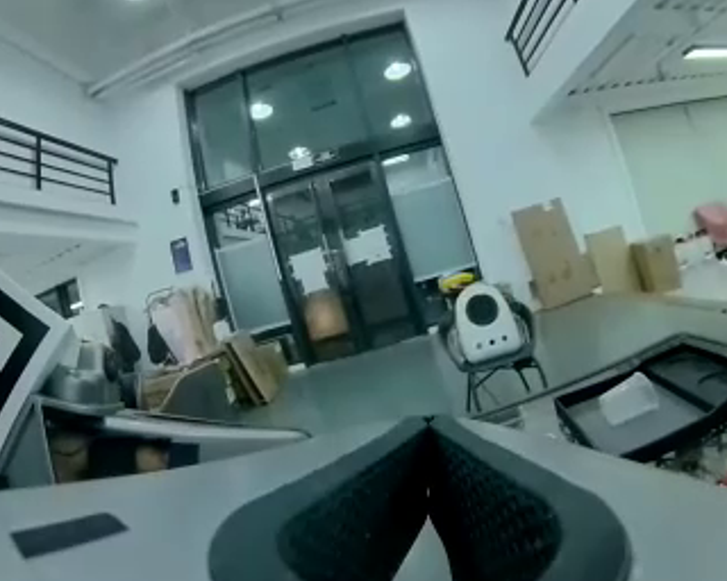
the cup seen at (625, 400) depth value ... 17.5in
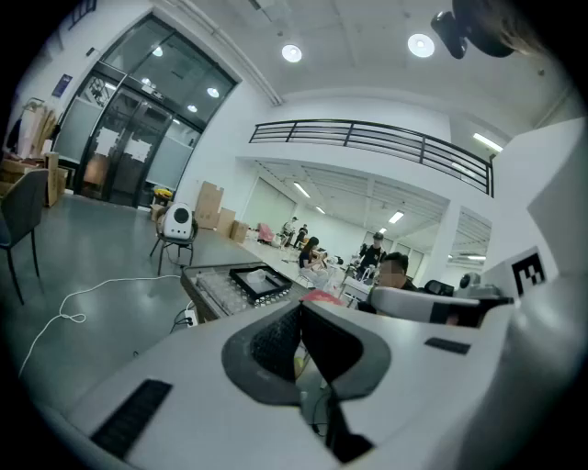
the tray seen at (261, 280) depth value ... 27.7in
